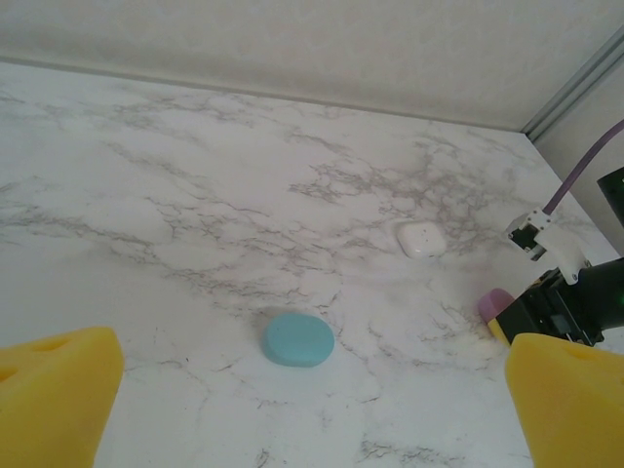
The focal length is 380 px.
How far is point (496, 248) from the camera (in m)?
0.519
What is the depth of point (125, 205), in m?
0.357
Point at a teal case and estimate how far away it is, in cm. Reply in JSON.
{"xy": [298, 339], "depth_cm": 31.2}
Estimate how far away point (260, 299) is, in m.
0.350
